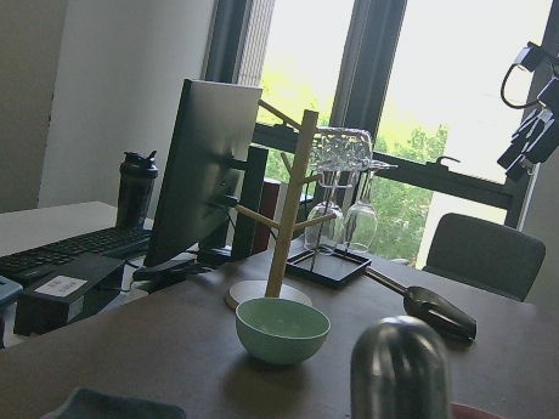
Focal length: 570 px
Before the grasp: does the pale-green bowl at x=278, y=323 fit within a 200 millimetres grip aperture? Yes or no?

yes

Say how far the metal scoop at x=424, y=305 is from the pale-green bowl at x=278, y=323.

The distance is about 299 millimetres.

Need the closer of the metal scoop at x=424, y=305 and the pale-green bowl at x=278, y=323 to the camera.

The pale-green bowl.

